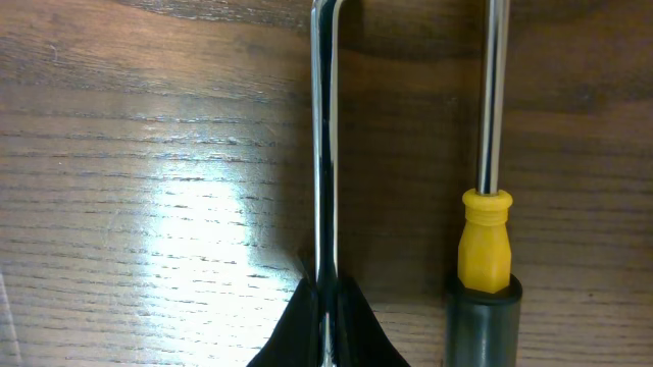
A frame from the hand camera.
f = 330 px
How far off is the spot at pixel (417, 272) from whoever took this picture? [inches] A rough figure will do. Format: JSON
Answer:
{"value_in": 4}
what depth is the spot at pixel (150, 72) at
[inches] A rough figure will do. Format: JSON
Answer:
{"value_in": 3}
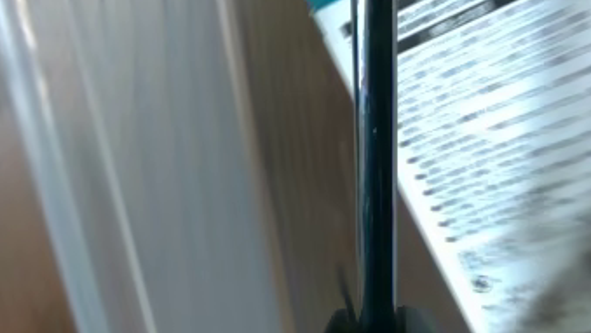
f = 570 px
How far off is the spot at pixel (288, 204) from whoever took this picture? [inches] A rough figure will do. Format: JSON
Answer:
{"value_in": 8}
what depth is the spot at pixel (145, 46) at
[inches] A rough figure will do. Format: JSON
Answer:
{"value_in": 8}
